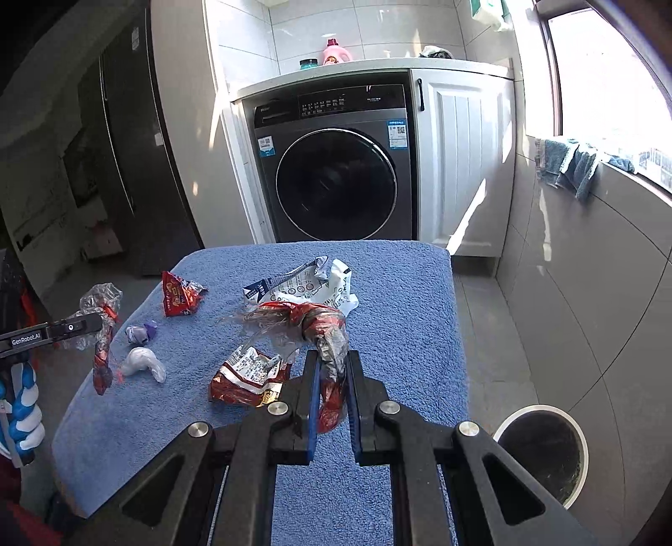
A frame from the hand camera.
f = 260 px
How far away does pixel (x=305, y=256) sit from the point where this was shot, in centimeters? 48.1 centimeters
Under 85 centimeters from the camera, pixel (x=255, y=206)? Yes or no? No
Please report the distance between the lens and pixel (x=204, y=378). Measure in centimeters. 29.2 centimeters
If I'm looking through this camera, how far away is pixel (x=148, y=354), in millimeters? 300 millimeters
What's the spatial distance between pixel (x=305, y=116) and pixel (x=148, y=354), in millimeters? 901 millimeters
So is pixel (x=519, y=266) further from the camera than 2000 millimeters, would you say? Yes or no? No
